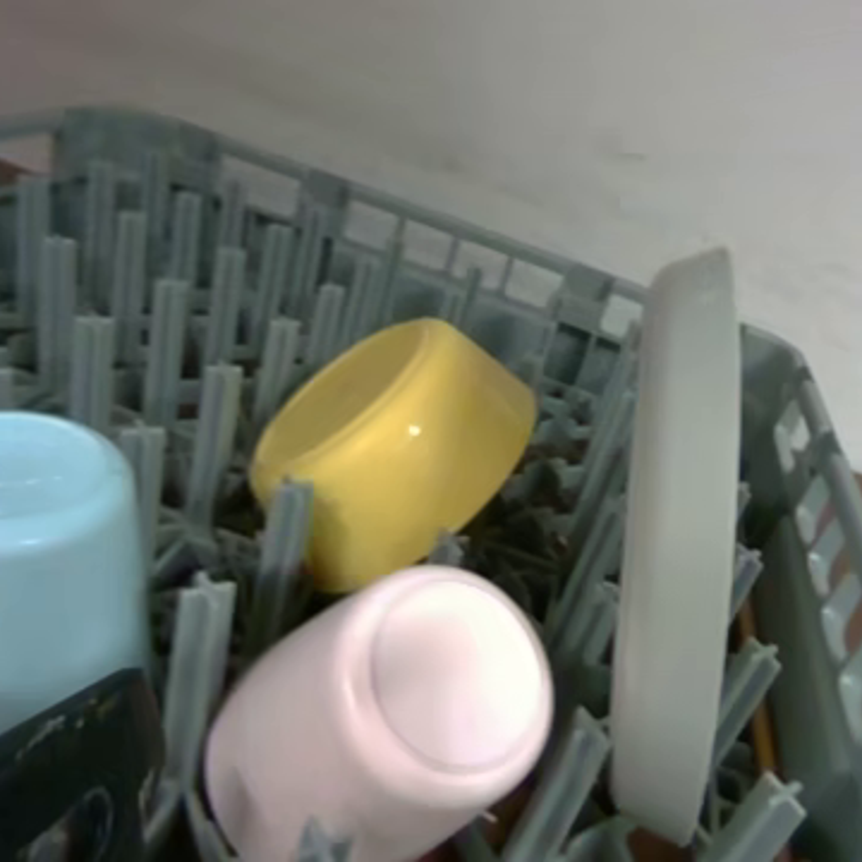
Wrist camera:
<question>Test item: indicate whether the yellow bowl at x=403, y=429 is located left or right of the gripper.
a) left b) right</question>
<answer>a) left</answer>
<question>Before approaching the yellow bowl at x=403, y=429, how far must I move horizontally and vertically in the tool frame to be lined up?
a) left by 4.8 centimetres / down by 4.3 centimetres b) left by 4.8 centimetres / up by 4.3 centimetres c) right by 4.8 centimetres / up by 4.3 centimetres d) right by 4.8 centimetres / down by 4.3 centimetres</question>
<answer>a) left by 4.8 centimetres / down by 4.3 centimetres</answer>
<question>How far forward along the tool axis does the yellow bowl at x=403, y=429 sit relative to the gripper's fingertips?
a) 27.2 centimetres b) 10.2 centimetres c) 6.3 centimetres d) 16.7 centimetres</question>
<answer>d) 16.7 centimetres</answer>
